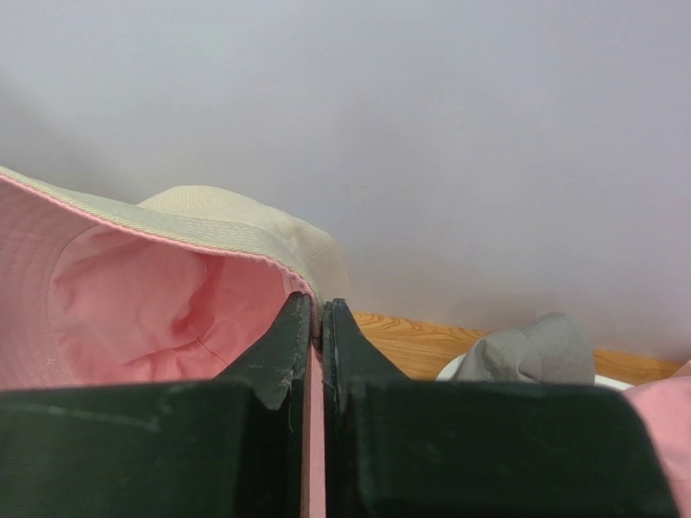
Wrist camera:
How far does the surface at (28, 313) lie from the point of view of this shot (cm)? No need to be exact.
21

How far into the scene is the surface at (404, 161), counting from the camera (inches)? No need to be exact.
17

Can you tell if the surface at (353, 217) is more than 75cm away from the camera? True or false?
False.

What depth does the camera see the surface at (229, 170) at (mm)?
488

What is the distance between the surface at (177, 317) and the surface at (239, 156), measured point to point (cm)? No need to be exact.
27

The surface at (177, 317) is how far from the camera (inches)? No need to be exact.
9

